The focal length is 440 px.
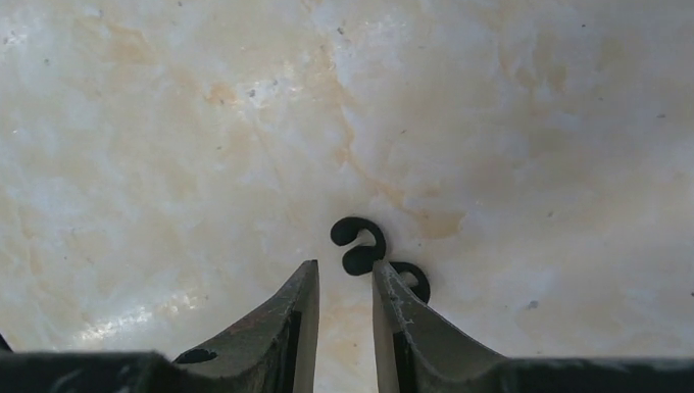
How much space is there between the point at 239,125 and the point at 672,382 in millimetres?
191

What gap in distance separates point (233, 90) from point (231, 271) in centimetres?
9.0

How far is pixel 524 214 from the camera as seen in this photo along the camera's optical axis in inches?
7.36

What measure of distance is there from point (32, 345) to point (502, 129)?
299mm

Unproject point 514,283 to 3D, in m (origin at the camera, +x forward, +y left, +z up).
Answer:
(0.196, -0.076, -0.039)

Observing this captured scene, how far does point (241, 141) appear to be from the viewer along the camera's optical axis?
0.204 meters

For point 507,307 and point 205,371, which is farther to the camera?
point 507,307

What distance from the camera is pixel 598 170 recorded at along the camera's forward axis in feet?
0.576

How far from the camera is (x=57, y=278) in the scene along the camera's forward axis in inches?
9.90

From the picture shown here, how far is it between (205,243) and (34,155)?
0.101 meters

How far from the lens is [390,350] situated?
0.328 feet

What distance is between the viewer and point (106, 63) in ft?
0.681

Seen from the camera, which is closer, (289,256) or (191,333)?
(289,256)

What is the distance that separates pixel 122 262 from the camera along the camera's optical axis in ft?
0.783

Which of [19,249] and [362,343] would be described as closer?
[362,343]

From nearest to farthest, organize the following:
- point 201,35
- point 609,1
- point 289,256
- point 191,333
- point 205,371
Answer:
point 205,371 < point 609,1 < point 201,35 < point 289,256 < point 191,333

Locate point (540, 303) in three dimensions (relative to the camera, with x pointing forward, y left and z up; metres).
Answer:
(0.196, -0.088, -0.049)

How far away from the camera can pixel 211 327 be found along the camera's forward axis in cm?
23.9

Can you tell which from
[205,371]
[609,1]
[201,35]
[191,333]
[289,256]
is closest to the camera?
[205,371]

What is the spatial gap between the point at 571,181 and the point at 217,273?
172 mm

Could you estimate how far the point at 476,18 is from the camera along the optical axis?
0.170 metres

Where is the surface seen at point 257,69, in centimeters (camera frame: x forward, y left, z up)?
(19.4, 3.9, 5.5)

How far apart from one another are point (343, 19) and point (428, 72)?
40 mm
